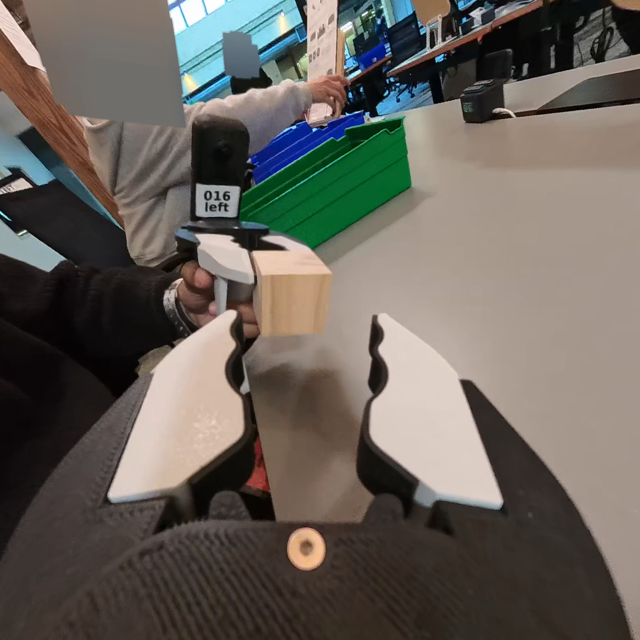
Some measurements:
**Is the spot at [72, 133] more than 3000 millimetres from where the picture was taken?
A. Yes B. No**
B.

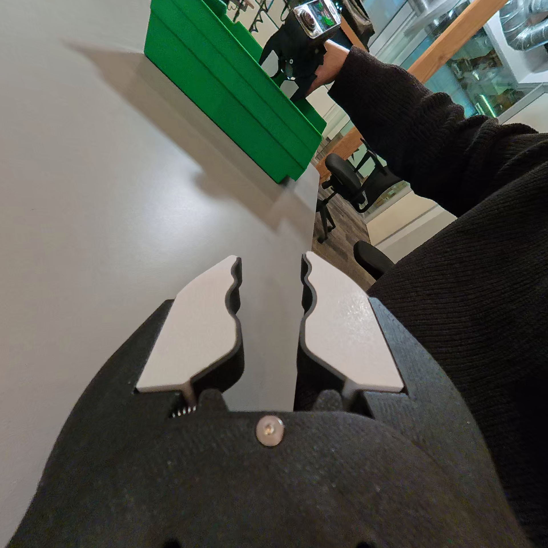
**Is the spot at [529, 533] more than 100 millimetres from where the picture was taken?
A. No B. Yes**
B.

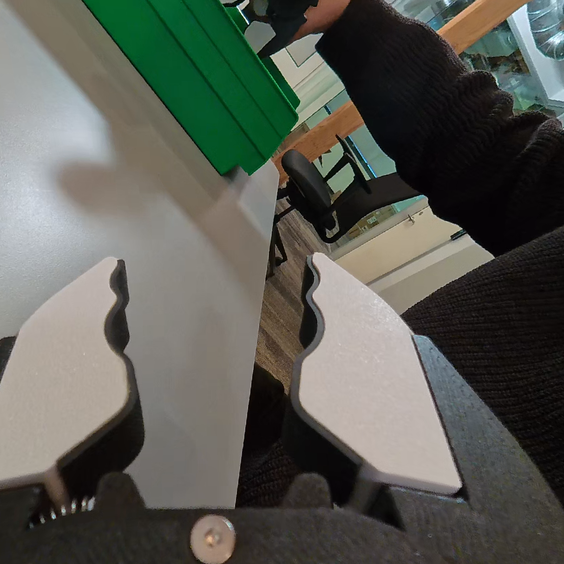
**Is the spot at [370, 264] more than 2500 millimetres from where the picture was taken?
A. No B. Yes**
B.

